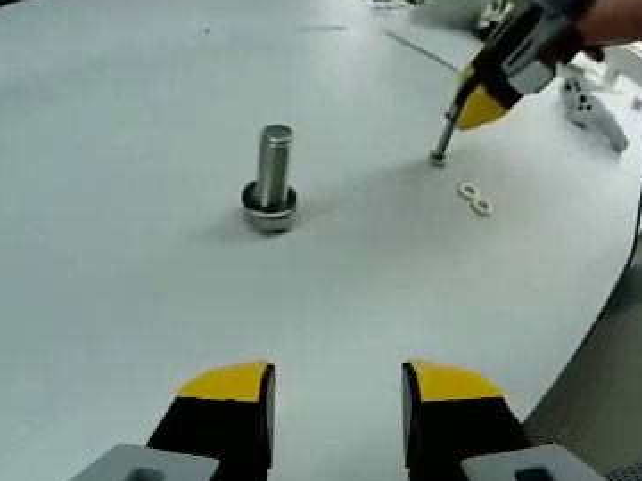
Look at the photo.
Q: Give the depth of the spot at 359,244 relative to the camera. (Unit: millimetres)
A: 252 mm
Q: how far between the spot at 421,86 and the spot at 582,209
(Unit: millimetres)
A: 266 mm
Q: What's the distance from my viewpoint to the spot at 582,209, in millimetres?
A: 338 mm
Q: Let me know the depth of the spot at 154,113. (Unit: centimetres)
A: 31.9 cm
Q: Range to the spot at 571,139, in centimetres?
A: 46.8 cm
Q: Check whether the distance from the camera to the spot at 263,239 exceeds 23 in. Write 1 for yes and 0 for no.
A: 0
